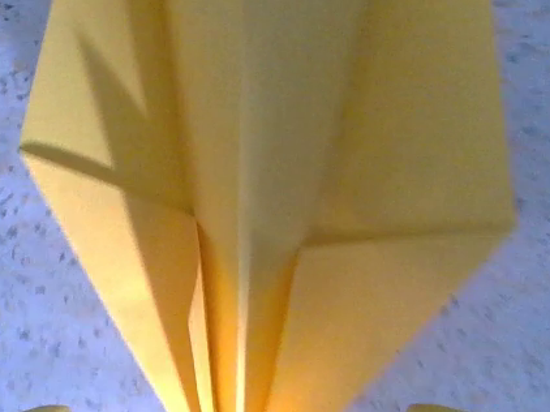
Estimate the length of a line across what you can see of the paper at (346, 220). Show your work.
Actual span ~ 11.3 cm
Edge pixels: (59, 220), (512, 220)
Span in the image = 512 - 59 = 453 px
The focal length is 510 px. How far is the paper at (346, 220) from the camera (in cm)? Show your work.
Depth = focal length * actual span / span in the image = 510 * 11.3 / 453 = 12.7 cm
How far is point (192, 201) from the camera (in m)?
0.148
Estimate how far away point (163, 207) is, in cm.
14.5
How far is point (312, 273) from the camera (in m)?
0.142
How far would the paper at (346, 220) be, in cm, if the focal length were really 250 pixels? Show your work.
Depth = focal length * actual span / span in the image = 250 * 11.3 / 453 = 6.2 cm
